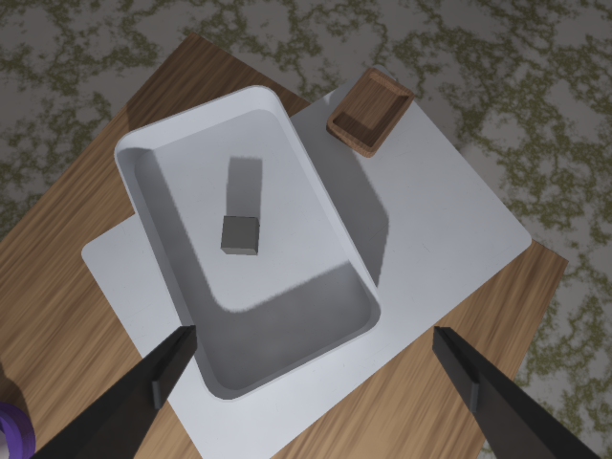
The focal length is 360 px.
What's the distance to the cube near column 240, row 235 from the camera position in centimetres? Reply in plain English.
Around 36.1 cm.
Is the tray near column 296, row 243 more than 50 cm from where the picture was taken? Answer yes or no.
no
Tell me how far into the scene the spot at column 302, row 162 sits, measured from the camera. I need it in centimetres. Reply in plain English.
Roughly 40.4 cm from the viewpoint.
From this vantage point, how far off is the spot at column 173, row 54 in centimetres? Reply in plain English.
Estimated at 45.0 cm.
I'd like to know which is nearer the camera: the spot at column 604, row 166 or the spot at column 270, row 255. Reply in plain English.
Pretty sure it's the spot at column 270, row 255.
